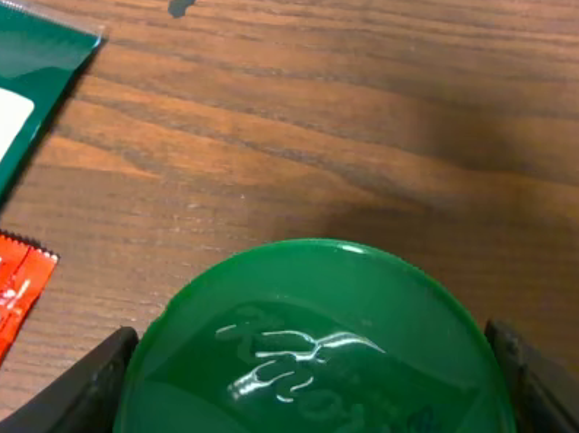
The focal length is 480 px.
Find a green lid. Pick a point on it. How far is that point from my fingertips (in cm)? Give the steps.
Where the fingertips would meet: pixel (302, 371), depth ~ 9.5 cm
Green lid: pixel (312, 360), depth ~ 7.9 cm
Forward = object depth - fingertip depth = 7.9 - 9.5 = -1.6 cm
Right of the fingertips ~ 0.2 cm
Down from the fingertips ~ -0.7 cm
Total distance = sqrt(forward**2 + right**2 + down**2) = sqrt((-1.6)**2 + 0.2**2 + (-0.7)**2) = 1.8 cm
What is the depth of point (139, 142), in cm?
19.0
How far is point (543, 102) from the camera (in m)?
0.193
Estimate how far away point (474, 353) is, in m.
0.081
